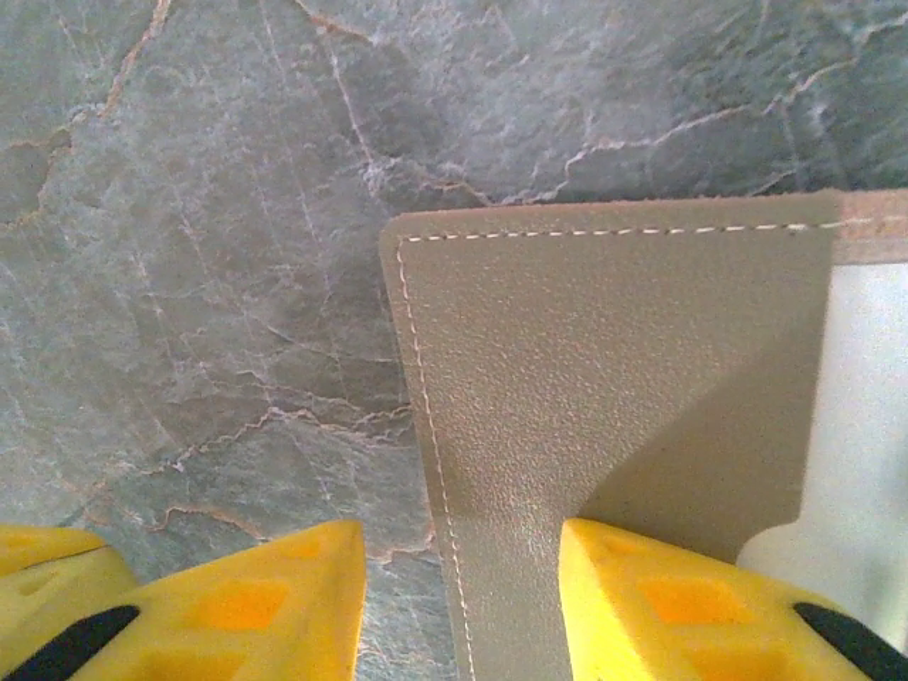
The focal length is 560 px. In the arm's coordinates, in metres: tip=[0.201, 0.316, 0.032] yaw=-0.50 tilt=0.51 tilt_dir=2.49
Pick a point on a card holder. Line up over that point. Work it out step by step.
Card holder: at (610, 369)
Going straight down, the gripper lands at: (495, 500)
Error right in the picture ≈ 0.018 m
Error up in the picture ≈ 0.032 m
Picture right, in the arm's axes = (cos(yaw), sin(yaw)) = (cos(-0.50), sin(-0.50)) = (0.878, -0.479)
Picture up, in the arm's axes = (-sin(yaw), cos(yaw)) = (0.479, 0.878)
Move = error right × picture right + error up × picture up = 0.018 × (0.878, -0.479) + 0.032 × (0.479, 0.878) = (0.031, 0.019) m
Target = tip + move = (0.201, 0.316) + (0.031, 0.019) = (0.232, 0.335) m
Length of the move = √(0.031² + 0.019²) = 0.036 m
Lined up before the move (within 0.02 m)? 0.036 ≥ 0.02, so no
